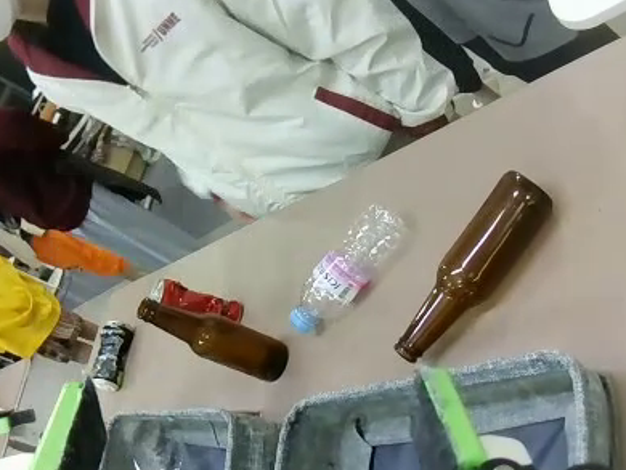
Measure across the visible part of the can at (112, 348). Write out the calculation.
Physical span ≈ 13.5 cm
Edge pixels: (103, 388), (119, 321)
Apparent span = √((119 − 103)² + (388 − 321)²) = 69 px
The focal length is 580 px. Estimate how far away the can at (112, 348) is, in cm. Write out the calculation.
Distance = focal length × physical span / apparent span = 580 × 13.5 / 69 = 113.5 cm
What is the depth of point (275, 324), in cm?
76.0
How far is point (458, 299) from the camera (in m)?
0.49
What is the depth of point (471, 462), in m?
0.10
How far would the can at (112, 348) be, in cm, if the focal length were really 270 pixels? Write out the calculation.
Distance = focal length × physical span / apparent span = 270 × 13.5 / 69 = 52.8 cm
